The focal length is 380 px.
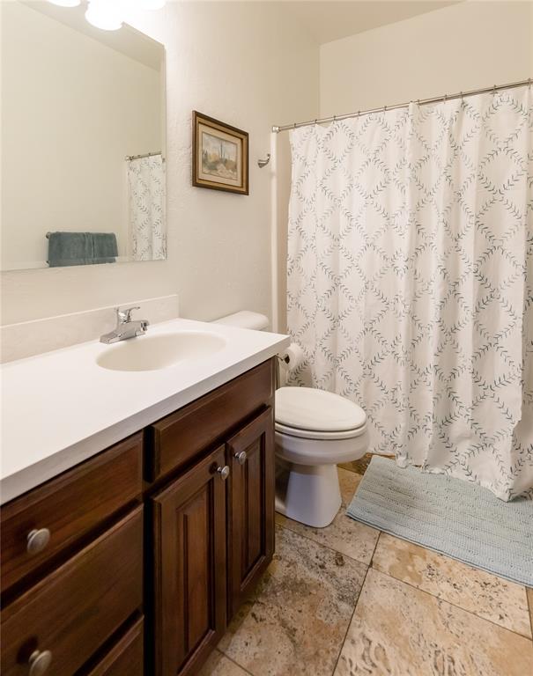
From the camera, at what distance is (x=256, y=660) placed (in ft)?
3.42

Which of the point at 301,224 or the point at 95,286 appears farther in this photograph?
the point at 301,224

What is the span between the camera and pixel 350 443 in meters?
1.42

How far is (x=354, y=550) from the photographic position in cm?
141

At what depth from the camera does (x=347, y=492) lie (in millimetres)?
1745

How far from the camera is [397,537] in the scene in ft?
4.85

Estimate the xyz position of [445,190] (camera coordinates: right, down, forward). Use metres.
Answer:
(0.79, -0.65, 1.66)

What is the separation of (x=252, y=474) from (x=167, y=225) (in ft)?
3.10

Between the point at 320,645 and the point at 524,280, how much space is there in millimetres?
1539

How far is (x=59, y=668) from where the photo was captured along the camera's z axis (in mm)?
577

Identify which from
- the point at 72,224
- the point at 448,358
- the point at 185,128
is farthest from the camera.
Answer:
the point at 448,358

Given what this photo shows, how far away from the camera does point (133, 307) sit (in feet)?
4.04

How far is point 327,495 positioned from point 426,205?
1.37 m

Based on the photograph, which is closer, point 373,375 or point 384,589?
point 384,589

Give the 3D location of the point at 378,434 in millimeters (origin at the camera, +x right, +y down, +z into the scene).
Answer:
(599, 516, 2012)

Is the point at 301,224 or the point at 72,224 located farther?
the point at 301,224

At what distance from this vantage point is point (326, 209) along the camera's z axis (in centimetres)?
194

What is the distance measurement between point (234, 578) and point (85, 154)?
1263 mm

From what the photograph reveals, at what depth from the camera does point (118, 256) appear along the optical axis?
122cm

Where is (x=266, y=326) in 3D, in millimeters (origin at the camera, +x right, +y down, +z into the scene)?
(0, -57, 1795)

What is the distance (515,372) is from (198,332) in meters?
1.37

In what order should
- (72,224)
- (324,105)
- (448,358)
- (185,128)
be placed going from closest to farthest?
(72,224) → (185,128) → (448,358) → (324,105)

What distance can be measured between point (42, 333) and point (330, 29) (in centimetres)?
244
